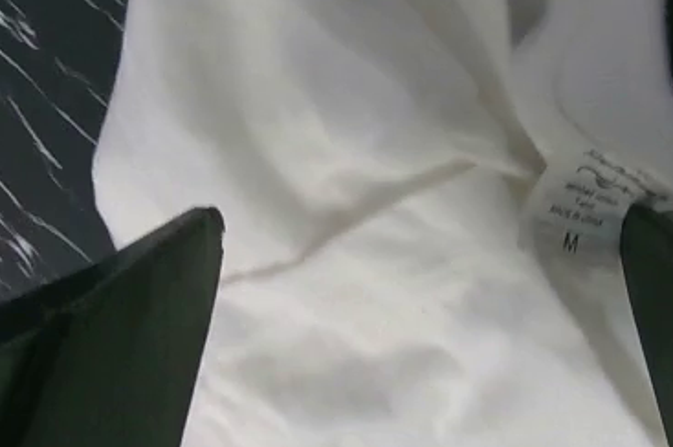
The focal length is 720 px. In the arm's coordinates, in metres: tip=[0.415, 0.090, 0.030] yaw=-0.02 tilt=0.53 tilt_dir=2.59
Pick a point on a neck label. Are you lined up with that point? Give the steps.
Neck label: pixel (591, 206)
Where the gripper would land: (440, 198)
Error right in the image ≈ 0.032 m
Error up in the image ≈ 0.006 m
Image right, in the arm's axes = (cos(yaw), sin(yaw)) = (cos(-0.02), sin(-0.02)) = (1.000, -0.020)
Image up, in the arm's axes = (-sin(yaw), cos(yaw)) = (0.020, 1.000)
Move = error right × image right + error up × image up = 0.032 × (1.000, -0.020) + 0.006 × (0.020, 1.000) = (0.032, 0.005) m
Goal = tip + move = (0.415, 0.090) + (0.032, 0.005) = (0.447, 0.095) m
Length of the move = √(0.032² + 0.005²) = 0.032 m
Lined up (within 0.02 m)? 0.032 ≥ 0.02, so no
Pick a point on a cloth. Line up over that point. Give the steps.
Cloth: pixel (349, 13)
Where the gripper would land: (440, 198)
Error right in the image ≈ -0.021 m
Error up in the image ≈ 0.039 m
Image right, in the arm's axes = (cos(yaw), sin(yaw)) = (cos(-0.02), sin(-0.02)) = (1.000, -0.020)
Image up, in the arm's axes = (-sin(yaw), cos(yaw)) = (0.020, 1.000)
Move = error right × image right + error up × image up = -0.021 × (1.000, -0.020) + 0.039 × (0.020, 1.000) = (-0.020, 0.039) m
Goal = tip + move = (0.415, 0.090) + (-0.020, 0.039) = (0.395, 0.129) m
Length of the move = √((-0.020)² + 0.039²) = 0.044 m
Lined up to begin with (within 0.02 m)? 0.044 ≥ 0.02, so no
